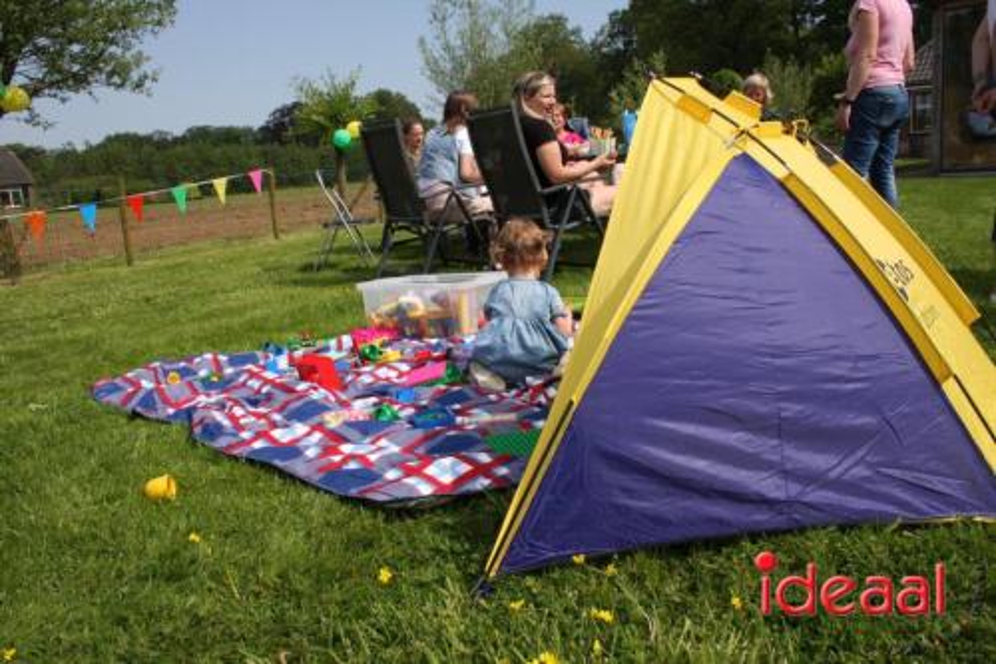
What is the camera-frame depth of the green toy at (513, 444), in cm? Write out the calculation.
Edge pixels: (486, 439), (540, 434)
Physical size parallel to the image plane ~ 19.2 cm
Apparent size = sqrt((540 - 486)**2 + (439 - 434)**2) = 54 px
Focal length ~ 820 px
Distance = focal length * physical size / apparent size = 820 * 19.2 / 54 = 291.6 cm
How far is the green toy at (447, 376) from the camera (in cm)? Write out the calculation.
Edge pixels: (429, 382), (465, 379)
Physical size parallel to the image plane ~ 17.9 cm
Apparent size = sqrt((465 - 429)**2 + (382 - 379)**2) = 36 px
Distance = focal length * physical size / apparent size = 820 * 17.9 / 36 = 407.7 cm
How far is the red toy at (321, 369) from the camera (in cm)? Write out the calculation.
Edge pixels: (294, 362), (342, 379)
Physical size parallel to the image plane ~ 24.8 cm
Apparent size = sqrt((342 - 294)**2 + (379 - 362)**2) = 51 px
Distance = focal length * physical size / apparent size = 820 * 24.8 / 51 = 398.7 cm
